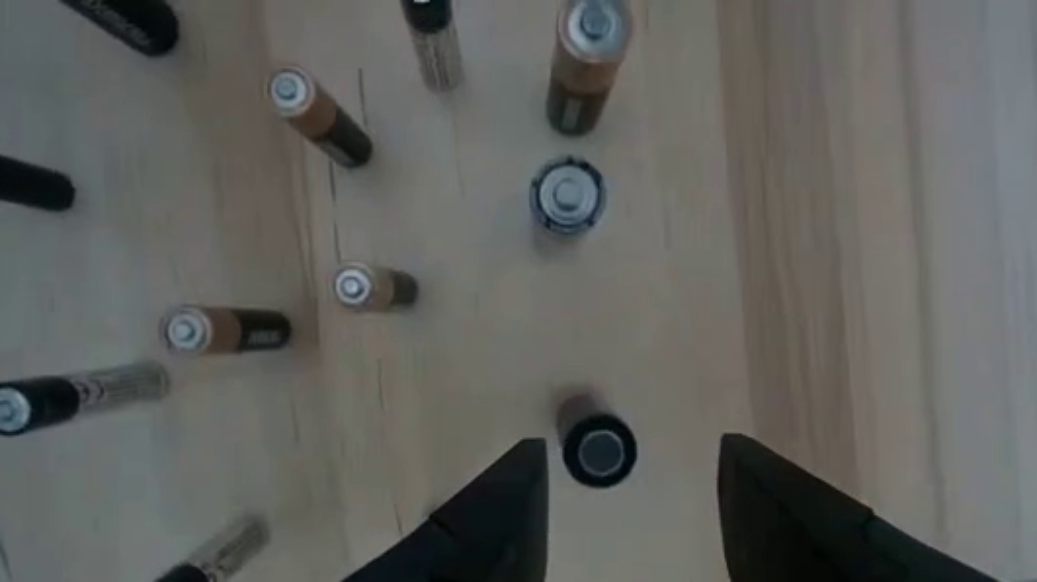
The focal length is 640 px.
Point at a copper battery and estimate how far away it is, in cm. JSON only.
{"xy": [579, 79], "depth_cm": 12.2}
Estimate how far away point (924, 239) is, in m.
0.17
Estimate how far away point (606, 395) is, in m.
0.17
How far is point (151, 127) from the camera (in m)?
0.15
